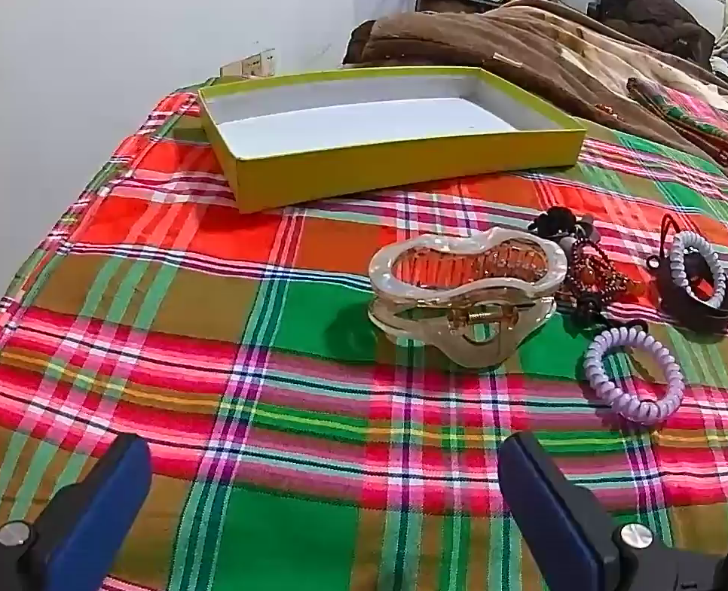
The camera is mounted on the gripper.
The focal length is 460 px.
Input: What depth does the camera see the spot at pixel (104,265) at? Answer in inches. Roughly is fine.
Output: 8 inches.
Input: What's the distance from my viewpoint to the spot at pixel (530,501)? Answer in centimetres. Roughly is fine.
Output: 9 centimetres.
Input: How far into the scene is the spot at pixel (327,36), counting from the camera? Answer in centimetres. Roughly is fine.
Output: 149 centimetres.
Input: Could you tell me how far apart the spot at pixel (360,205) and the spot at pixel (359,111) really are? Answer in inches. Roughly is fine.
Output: 6 inches.
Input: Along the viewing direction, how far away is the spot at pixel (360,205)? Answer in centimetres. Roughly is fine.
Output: 27 centimetres.
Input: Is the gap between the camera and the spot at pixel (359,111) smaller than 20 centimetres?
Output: No.
